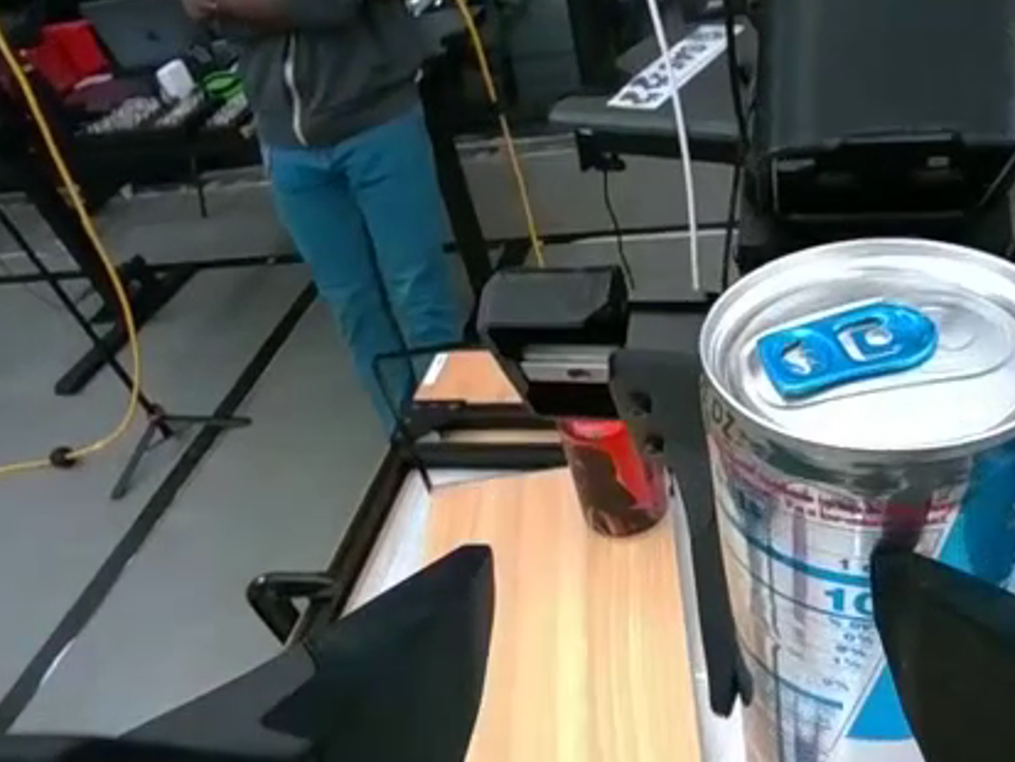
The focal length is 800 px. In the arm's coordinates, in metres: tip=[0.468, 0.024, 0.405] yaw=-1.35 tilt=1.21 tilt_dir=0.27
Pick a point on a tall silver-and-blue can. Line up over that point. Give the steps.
Tall silver-and-blue can: pixel (878, 502)
Going straight down, the gripper lands: below the picture
Gap right in the picture ≈ 0.027 m
Gap up in the picture ≈ 0.005 m
Picture right, in the arm's axes = (cos(yaw), sin(yaw)) = (cos(-1.35), sin(-1.35)) = (0.219, -0.976)
Picture up, in the arm's axes = (-sin(yaw), cos(yaw)) = (0.976, 0.219)
Move = gap right · picture right + gap up · picture up = 0.027 · (0.219, -0.976) + 0.005 · (0.976, 0.219) = (0.011, -0.025) m
New position = tip + move = (0.468, 0.024) + (0.011, -0.025) = (0.479, -0.001) m
Distance to move = √(0.011² + (-0.025)²) = 0.027 m
Lined up before the move (within 0.02 m)? 0.027 ≥ 0.02, so no
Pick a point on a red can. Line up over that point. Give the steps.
Red can: pixel (613, 470)
Going straight down, the gripper lands: below the picture
Gap right in the picture ≈ -0.052 m
Gap up in the picture ≈ 0.319 m
Picture right, in the arm's axes = (cos(yaw), sin(yaw)) = (cos(-1.35), sin(-1.35)) = (0.219, -0.976)
Picture up, in the arm's axes = (-sin(yaw), cos(yaw)) = (0.976, 0.219)
Move = gap right · picture right + gap up · picture up = -0.052 · (0.219, -0.976) + 0.319 · (0.976, 0.219) = (0.300, 0.121) m
New position = tip + move = (0.468, 0.024) + (0.300, 0.121) = (0.768, 0.145) m
Distance to move = √(0.300² + 0.121²) = 0.323 m
Lined up before the move (within 0.02 m)? 0.323 ≥ 0.02, so no
